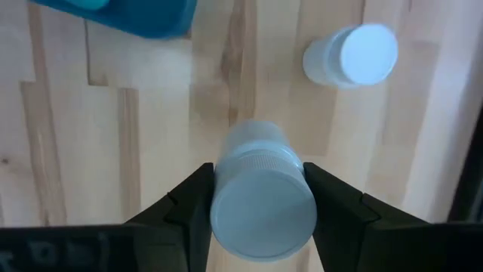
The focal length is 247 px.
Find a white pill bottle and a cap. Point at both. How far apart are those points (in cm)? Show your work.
White pill bottle: at (263, 204), depth: about 7.7 cm
Cap: at (223, 189), depth: about 7.6 cm
Gap across the image: about 1.4 cm
Depth gap = 7.7 - 7.6 = 0.1 cm
Total distance = sqrt(gap across the image^2 + depth gap^2) = sqrt(1.4^2 + 0.1^2) = 1.4 cm
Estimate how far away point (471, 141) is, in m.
0.238
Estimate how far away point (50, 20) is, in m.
0.199
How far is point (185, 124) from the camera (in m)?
0.223
